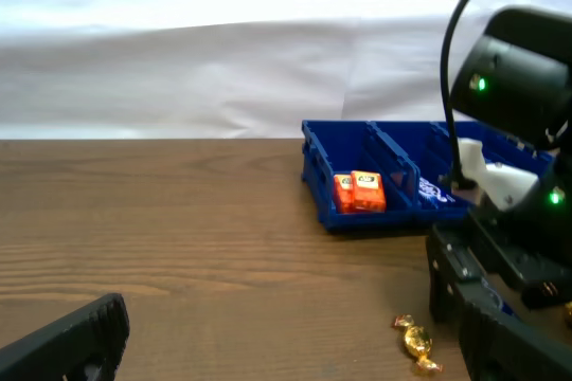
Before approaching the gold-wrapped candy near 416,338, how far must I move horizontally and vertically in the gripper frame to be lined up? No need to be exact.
Right 0.10 meters; down 0.15 meters
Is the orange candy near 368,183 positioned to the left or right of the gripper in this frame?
Right
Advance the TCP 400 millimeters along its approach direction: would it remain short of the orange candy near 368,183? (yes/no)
No
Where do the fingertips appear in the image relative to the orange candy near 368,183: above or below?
Below
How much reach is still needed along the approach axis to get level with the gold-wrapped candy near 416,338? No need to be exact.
0.13 meters
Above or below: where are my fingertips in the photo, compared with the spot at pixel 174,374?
Above
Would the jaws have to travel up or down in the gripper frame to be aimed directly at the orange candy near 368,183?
Down
